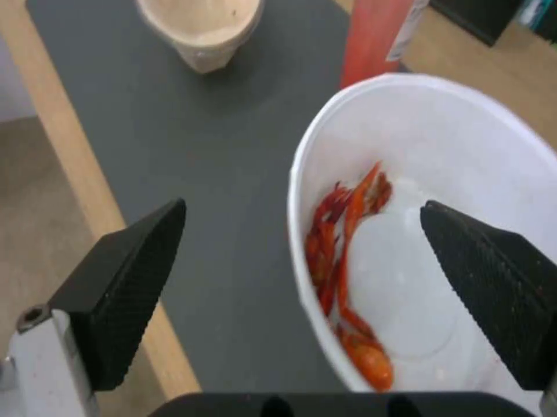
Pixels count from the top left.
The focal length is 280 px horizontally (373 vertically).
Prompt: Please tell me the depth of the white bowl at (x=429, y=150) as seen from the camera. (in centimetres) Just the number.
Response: 28.5

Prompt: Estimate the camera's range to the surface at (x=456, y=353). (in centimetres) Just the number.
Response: 25.1

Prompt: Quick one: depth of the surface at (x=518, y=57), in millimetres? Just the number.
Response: 450

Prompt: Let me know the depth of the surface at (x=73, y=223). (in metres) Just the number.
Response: 1.056

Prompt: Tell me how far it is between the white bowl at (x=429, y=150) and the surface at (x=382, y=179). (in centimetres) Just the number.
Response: 4.9

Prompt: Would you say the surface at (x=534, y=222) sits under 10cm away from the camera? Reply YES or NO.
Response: NO.

